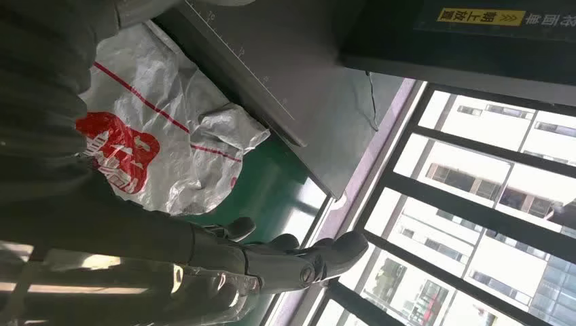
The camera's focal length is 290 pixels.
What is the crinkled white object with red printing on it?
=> A plastic bag
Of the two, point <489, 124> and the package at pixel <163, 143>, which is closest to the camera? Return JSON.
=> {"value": "package at pixel <163, 143>"}
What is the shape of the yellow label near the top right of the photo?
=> The yellow label is a rectangle.
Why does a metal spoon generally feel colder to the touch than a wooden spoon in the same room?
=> Metal conducts heat away from the skin more quickly than wood does.
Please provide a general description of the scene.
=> A dark robotic hand or gripper extends over a green surface on which a crumpled white plastic bag with red markings is lying. Dark grey and black objects stand nearby, one of them bearing a yellow label. Large windows with dark frames look out on pale buildings, and the view appears to be turned on its side.
